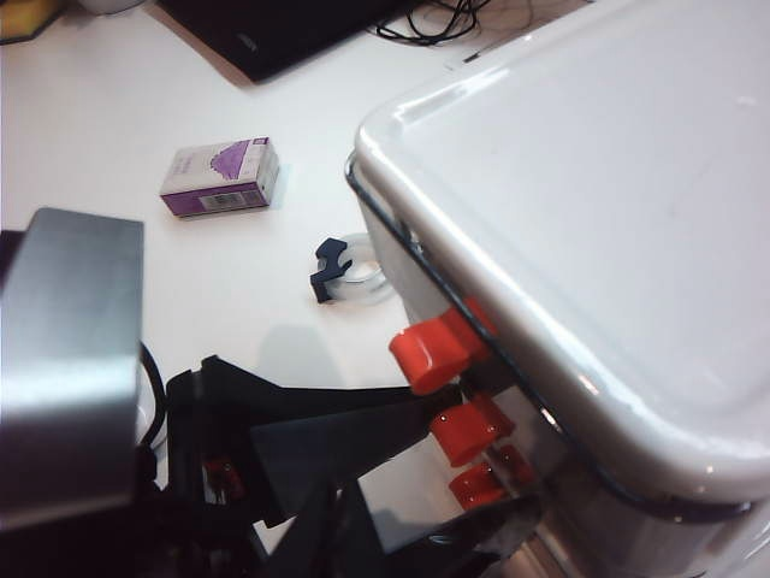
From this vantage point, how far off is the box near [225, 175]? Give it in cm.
~39.0 cm
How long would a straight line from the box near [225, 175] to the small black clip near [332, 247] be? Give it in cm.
~11.2 cm
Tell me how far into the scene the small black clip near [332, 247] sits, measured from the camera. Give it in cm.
~33.6 cm
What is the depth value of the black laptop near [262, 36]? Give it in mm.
~540 mm
